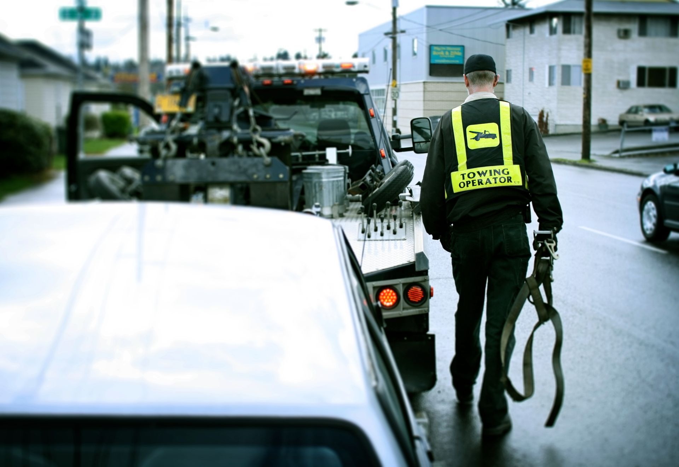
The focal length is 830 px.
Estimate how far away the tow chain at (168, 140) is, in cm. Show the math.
Endpoints: (178, 112), (172, 157)
Actual size ≈ 23.6 cm
Apparent size = √((178 - 172)² + (157 - 112)²) = 45 px
Depth = focal length × actual size / apparent size = 830 × 23.6 / 45 = 435.3 cm
